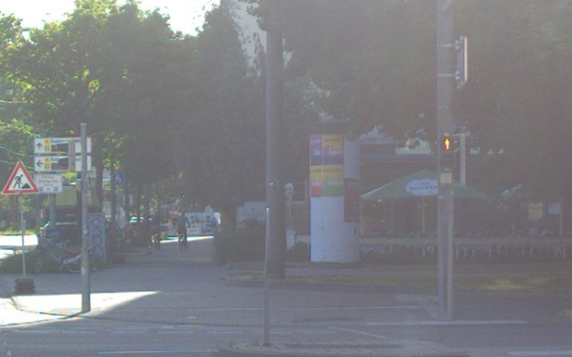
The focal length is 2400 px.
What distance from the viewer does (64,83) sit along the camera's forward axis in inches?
3125

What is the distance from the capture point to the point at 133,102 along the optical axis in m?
76.6

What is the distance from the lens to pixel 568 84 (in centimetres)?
4502

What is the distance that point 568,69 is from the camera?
44.1m

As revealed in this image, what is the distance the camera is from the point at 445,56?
46.3 m
